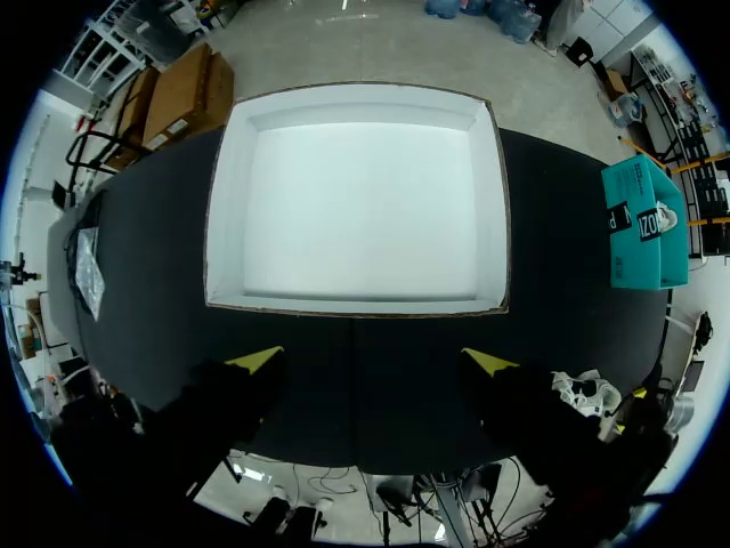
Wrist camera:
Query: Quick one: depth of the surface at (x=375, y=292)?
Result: 35.0cm.
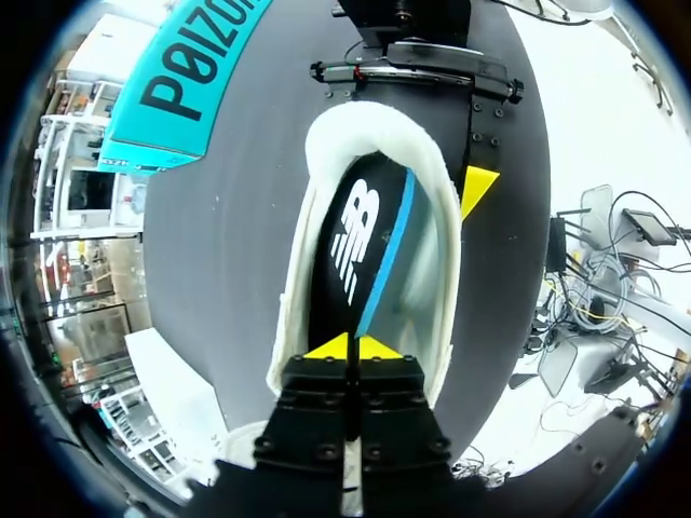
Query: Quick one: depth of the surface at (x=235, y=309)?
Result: 25.0cm.
